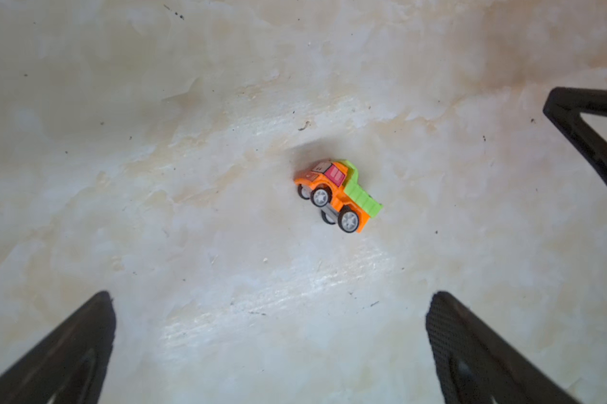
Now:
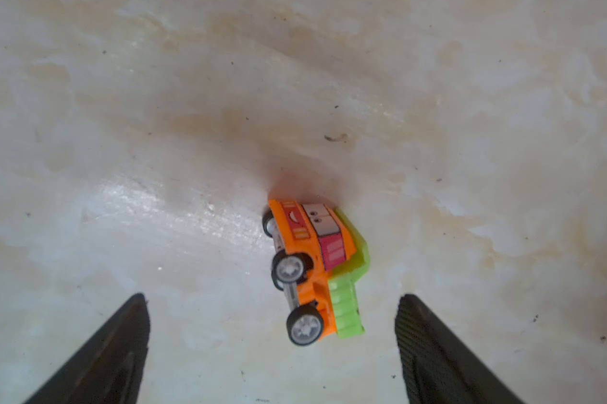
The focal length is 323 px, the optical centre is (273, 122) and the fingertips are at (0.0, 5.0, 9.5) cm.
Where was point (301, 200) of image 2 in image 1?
[310, 168]
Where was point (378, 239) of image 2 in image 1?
[363, 159]
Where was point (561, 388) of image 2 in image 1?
[538, 165]
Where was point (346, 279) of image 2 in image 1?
[352, 183]
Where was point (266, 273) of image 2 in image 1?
[320, 220]
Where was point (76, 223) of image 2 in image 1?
[209, 266]
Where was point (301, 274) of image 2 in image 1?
[328, 197]
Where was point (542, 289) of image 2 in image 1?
[472, 120]
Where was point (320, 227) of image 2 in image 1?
[322, 169]
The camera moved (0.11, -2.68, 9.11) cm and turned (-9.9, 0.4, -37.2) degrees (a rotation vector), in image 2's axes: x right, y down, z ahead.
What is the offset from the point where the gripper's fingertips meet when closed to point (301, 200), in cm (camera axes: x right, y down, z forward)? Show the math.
Match in image 1: (310, 168)
Lens distortion: small
Without the rotation = (310, 168) rotated by (9.9, -0.4, 37.2) degrees = (290, 128)
Parallax in y = 128 - 200 = -72 px
Pixels from centre = 128 - 122 = 6 px
Depth = (focal length * move down - pixels from centre * move ahead) / parallax = (323 * (-2.68) - 6 * 9.11) / (-72) = (-865.64 - 54.66) / (-72) = -920.3 / (-72) = 12.8 cm
Right of the camera: about 1.1 cm
Down from the camera: about 2.9 cm
From the fingertips = (right, down, depth) - fingertips = (1.1, 2.9, 12.8) - (0.0, 5.0, 9.5) = (1.1, -2.1, 3.3) cm
Would closing now pinch that exact spot? no
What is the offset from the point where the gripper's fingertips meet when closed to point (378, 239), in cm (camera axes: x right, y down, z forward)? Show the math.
Match in image 1: (363, 159)
Lens distortion: small
Without the rotation = (363, 159) rotated by (9.9, -0.4, 37.2) degrees = (337, 152)
Parallax in y = 152 - 239 = -87 px
Pixels from centre = 152 - 122 = 30 px
Depth = (focal length * move down - pixels from centre * move ahead) / parallax = (323 * (-2.68) - 30 * 9.11) / (-87) = (-865.64 - 273.3) / (-87) = -1138.94 / (-87) = 13.1 cm
Right of the camera: about 4.3 cm
Down from the camera: about 4.5 cm
From the fingertips = (right, down, depth) - fingertips = (4.3, 4.5, 13.1) - (0.0, 5.0, 9.5) = (4.3, -0.5, 3.6) cm
Would closing now pinch that exact spot? no
